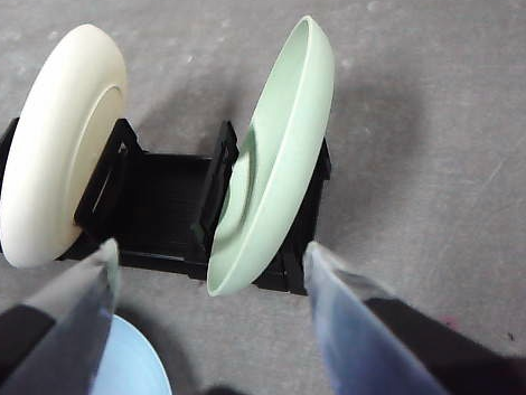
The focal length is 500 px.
to line up with the pale green plate at [278, 157], should the gripper go left or right?
Answer:
Right.
Can you tell me whether moving the gripper 2.7 inches forward would bring its fingertips beyond the pale green plate at [278, 157]?
Answer:
No.
Toward the cream-white plate at [60, 157]: must the pale green plate at [278, 157] shift left or right in the frame?
Answer:
Left.
